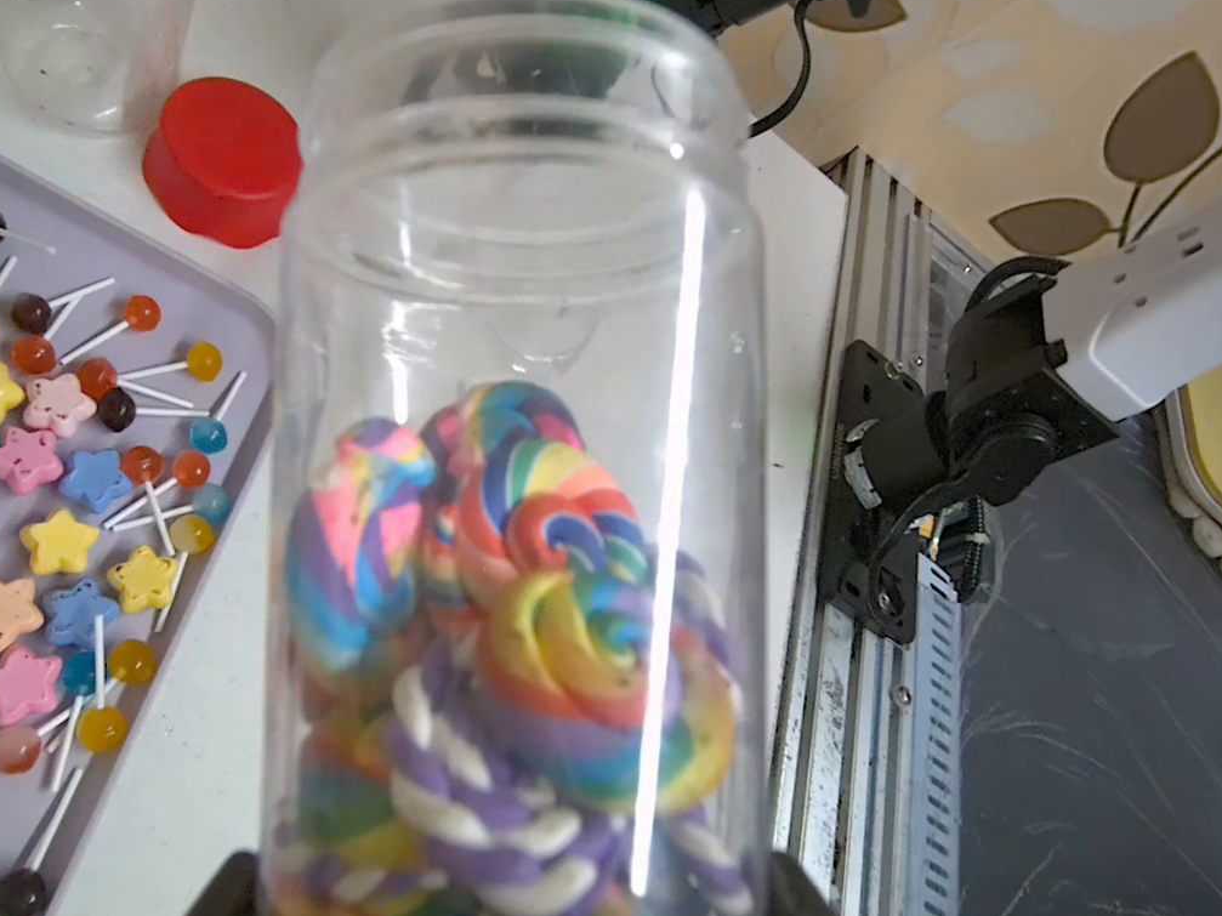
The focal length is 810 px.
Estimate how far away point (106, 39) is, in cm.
32.7
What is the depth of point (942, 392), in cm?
48.5
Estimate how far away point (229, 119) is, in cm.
37.2
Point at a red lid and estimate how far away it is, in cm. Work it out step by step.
Pixel: (219, 157)
Opposite edges: (194, 233), (253, 87)
Span in the image = √((253 − 194)² + (233 − 87)²) = 157 px
Real span ≈ 7.1 cm
Depth = focal length × real span ÷ span in the image = 810 × 7.1 ÷ 157 = 36.6 cm
